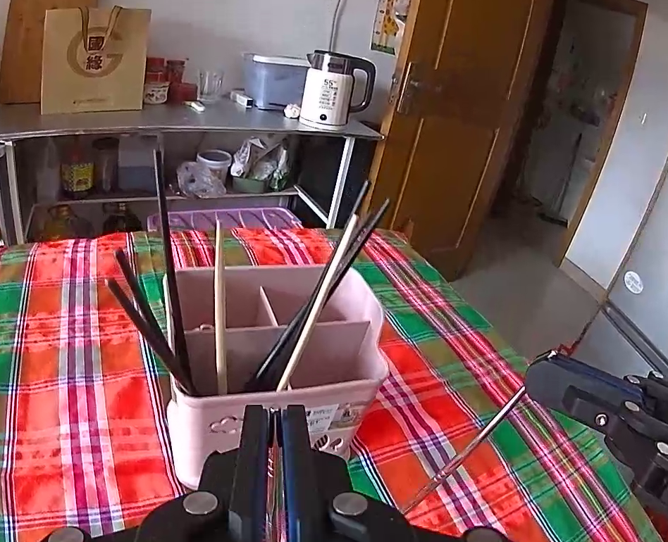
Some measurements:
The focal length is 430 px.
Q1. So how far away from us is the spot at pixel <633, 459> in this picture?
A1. roughly 0.11m

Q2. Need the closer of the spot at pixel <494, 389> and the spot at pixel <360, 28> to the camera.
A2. the spot at pixel <494, 389>

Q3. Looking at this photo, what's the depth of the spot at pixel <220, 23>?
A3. roughly 1.34m

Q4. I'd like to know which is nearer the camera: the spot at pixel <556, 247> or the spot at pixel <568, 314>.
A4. the spot at pixel <568, 314>

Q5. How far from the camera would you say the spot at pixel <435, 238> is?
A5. roughly 1.90m

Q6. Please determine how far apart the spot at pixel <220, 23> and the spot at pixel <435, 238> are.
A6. roughly 1.25m

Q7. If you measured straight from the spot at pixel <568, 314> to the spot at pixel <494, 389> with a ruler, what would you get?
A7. roughly 2.18m

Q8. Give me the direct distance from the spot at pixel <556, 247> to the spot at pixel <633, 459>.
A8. roughly 3.54m

